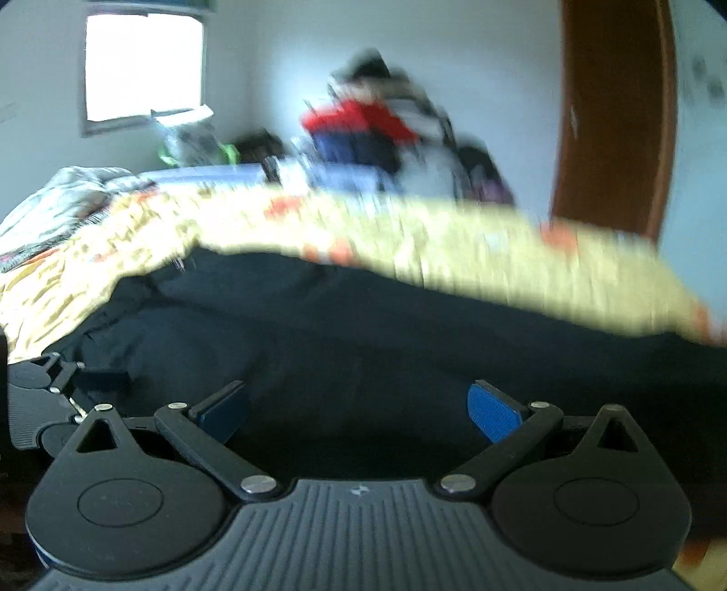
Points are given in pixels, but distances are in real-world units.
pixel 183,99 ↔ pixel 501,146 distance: 2.42 metres
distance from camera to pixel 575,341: 0.29 metres
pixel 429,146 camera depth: 1.93 metres
